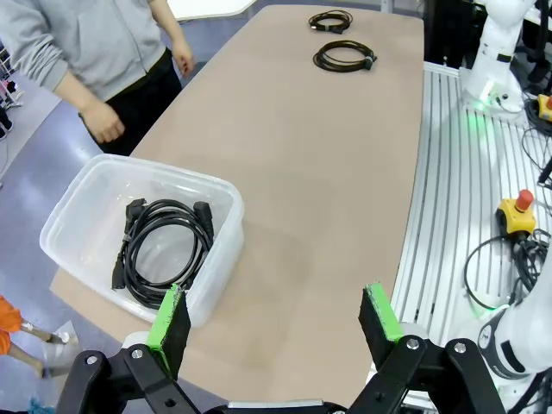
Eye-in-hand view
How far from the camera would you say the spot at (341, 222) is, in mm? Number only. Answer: 497
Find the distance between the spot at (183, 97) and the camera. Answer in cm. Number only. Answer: 75.2
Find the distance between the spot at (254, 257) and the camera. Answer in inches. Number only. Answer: 19.1
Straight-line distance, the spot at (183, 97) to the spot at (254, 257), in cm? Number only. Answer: 50.2
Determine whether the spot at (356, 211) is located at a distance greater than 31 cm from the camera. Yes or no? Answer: Yes
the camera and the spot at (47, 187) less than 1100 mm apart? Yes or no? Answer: No
